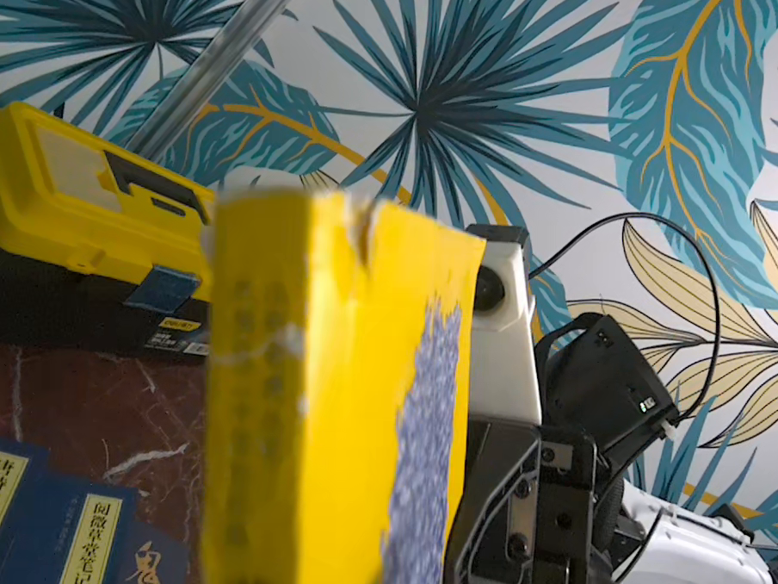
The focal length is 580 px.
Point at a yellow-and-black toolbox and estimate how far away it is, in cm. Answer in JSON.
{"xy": [61, 228], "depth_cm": 52.8}
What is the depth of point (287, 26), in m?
0.828
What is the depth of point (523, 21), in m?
0.758
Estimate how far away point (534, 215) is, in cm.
78.0
